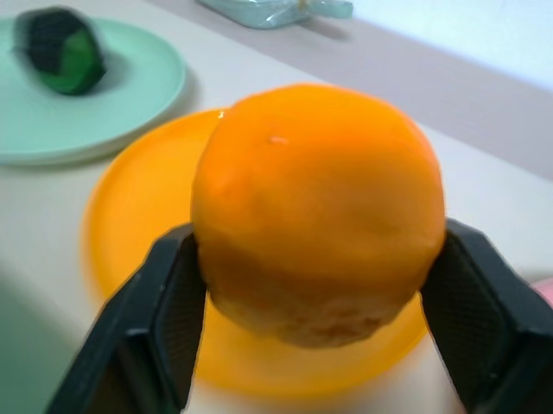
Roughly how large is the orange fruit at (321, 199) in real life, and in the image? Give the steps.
Real size ≈ 6.2 cm
Edges: (280, 338), (353, 92)
Apparent size = sqrt((353 - 280)^2 + (338 - 92)^2) = 257 px
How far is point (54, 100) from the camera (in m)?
0.265
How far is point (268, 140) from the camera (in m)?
0.072
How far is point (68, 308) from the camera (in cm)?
16.5
